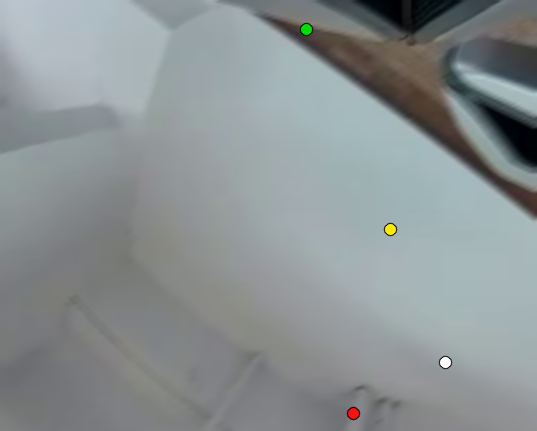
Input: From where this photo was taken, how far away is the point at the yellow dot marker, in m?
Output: 1.23 m.
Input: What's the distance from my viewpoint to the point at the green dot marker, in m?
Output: 1.27 m.
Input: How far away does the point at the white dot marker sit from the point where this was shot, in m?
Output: 1.33 m.
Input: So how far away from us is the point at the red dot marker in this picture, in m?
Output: 1.54 m.
